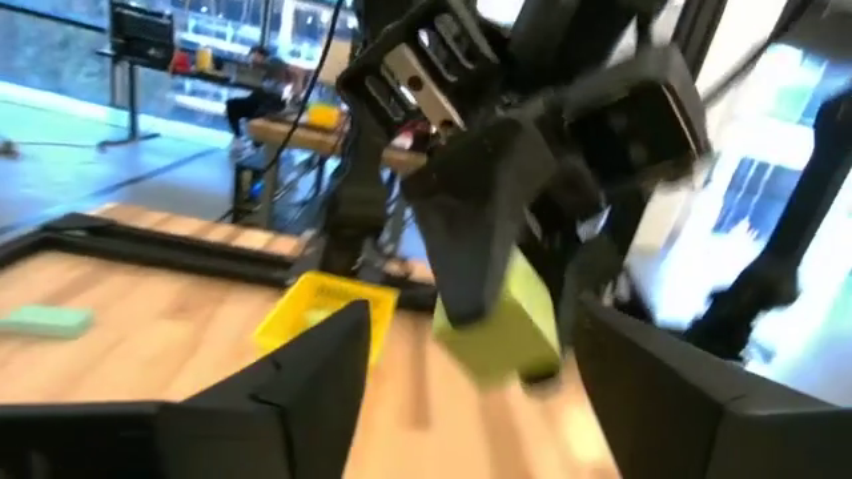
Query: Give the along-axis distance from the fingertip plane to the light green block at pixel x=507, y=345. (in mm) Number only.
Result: 19
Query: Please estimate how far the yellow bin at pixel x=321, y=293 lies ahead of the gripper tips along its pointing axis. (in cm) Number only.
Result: 37.5
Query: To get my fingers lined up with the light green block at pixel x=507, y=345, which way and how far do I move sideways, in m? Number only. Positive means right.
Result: +0.014
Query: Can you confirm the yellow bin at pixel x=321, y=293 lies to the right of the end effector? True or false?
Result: false
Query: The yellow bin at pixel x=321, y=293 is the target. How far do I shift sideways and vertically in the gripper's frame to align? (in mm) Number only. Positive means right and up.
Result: -143, -179
